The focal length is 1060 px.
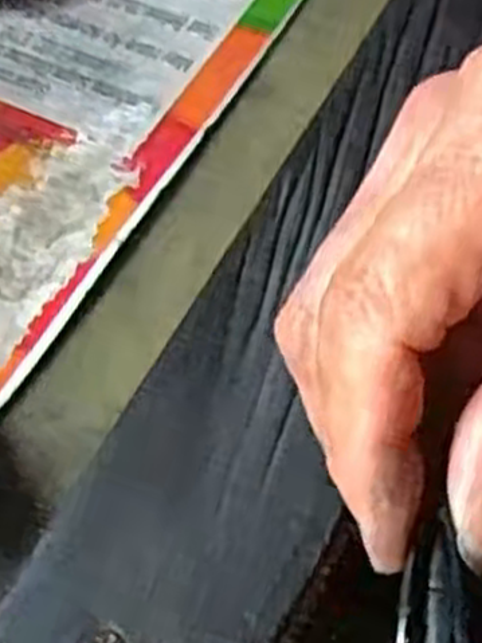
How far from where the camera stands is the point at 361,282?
6.44 inches

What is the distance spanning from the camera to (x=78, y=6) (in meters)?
0.307

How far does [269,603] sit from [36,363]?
0.079m

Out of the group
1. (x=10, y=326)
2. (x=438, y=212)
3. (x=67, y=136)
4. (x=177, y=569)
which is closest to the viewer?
(x=438, y=212)

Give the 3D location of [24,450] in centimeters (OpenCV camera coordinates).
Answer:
(-4.7, 2.8, 23.0)

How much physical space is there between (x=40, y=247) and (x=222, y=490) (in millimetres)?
83

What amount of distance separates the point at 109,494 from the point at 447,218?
9.3 centimetres

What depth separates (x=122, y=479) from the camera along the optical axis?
0.215 metres

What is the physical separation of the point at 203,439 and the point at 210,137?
91 millimetres

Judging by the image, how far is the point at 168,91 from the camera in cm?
28.5

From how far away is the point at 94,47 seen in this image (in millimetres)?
298

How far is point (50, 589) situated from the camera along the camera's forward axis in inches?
8.01

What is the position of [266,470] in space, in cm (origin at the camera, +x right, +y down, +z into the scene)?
(0.5, 3.0, 21.4)

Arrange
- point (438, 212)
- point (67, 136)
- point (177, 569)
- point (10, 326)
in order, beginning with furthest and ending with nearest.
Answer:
point (67, 136) → point (10, 326) → point (177, 569) → point (438, 212)

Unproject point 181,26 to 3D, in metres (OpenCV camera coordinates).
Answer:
(-0.017, -0.083, 0.299)

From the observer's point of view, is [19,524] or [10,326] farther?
[10,326]

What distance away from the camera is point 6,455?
0.230 metres

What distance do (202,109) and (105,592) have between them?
133 mm

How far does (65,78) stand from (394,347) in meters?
0.163

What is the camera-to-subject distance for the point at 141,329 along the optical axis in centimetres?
24.5

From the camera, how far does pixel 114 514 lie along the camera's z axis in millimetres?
211

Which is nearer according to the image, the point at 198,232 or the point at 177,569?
the point at 177,569

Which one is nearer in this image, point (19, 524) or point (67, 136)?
point (19, 524)
